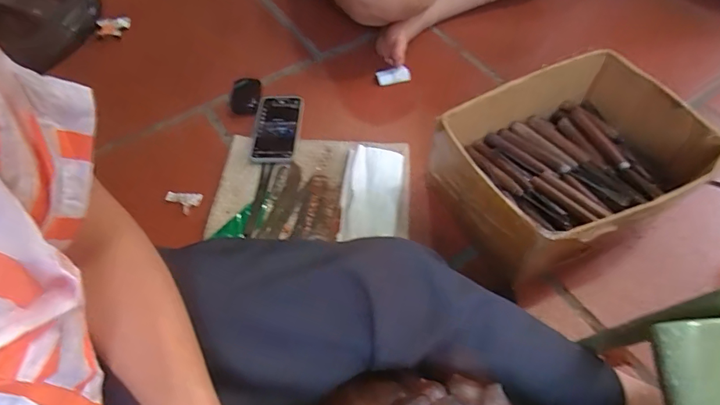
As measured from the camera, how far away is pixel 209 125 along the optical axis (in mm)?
785

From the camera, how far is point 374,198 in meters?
0.682

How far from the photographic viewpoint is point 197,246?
44.7 centimetres

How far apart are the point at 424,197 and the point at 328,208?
0.157 meters

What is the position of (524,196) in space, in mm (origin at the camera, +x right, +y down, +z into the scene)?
(233, -8, 629)

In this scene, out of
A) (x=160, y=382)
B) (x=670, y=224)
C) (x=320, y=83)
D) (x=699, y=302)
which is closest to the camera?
(x=160, y=382)

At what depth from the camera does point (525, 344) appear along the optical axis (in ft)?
1.359

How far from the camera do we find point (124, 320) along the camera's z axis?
0.321 metres

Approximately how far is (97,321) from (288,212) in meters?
0.380

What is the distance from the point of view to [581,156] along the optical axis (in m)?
0.667

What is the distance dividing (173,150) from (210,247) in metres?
0.379

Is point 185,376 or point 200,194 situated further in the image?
point 200,194

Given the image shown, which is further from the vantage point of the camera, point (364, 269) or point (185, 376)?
point (364, 269)

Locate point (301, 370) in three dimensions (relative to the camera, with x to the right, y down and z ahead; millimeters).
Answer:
(-49, 142, 376)

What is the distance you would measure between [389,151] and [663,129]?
0.398 meters

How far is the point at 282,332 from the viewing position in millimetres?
370

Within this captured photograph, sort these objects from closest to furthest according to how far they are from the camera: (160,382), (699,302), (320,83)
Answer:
(160,382)
(699,302)
(320,83)

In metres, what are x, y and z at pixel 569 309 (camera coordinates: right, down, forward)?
(0.289, 0.148, 0.615)

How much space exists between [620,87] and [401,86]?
1.212ft

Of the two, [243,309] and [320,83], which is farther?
[320,83]

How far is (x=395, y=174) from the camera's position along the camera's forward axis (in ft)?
2.370

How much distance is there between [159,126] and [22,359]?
0.624m

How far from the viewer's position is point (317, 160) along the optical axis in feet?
2.485
